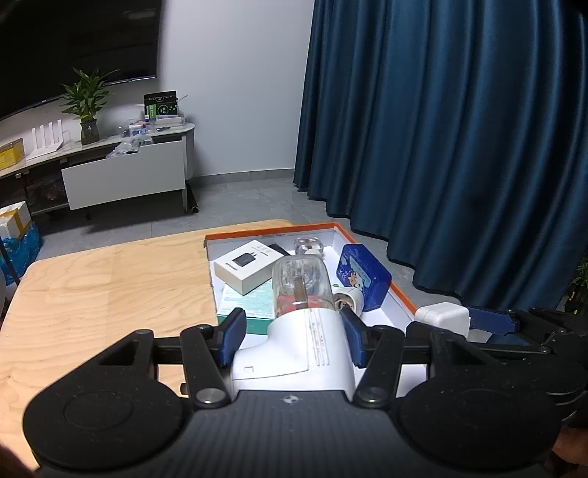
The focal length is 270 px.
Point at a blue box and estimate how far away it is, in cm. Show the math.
Position in the image: (360, 269)
Edge pixels: (342, 248), (383, 300)
Size in pixels = √((383 - 342)² + (300 - 248)²) = 66 px
Real size ≈ 8.9 cm
Distance = focal length × real size / size in pixels = 270 × 8.9 / 66 = 36.4 cm
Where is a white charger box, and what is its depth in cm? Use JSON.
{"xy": [243, 267], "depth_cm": 31.0}
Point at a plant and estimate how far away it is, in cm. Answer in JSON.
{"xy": [84, 97], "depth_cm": 87.0}
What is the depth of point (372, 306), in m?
0.341
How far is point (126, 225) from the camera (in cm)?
122.6
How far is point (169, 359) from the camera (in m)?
0.093
